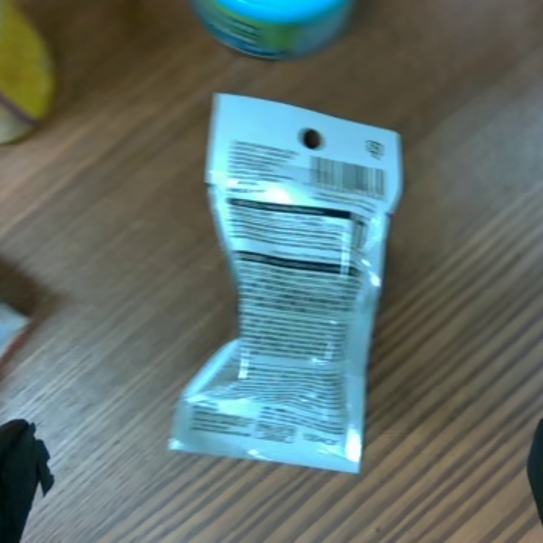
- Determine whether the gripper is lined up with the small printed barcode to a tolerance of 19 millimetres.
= Nope
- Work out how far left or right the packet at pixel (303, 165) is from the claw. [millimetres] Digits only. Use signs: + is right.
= 8
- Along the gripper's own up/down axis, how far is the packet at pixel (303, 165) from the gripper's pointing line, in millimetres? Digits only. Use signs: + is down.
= -25
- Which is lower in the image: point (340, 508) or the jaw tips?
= Point (340, 508)
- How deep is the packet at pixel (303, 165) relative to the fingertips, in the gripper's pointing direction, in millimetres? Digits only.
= 122
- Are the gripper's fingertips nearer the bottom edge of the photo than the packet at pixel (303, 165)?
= Yep
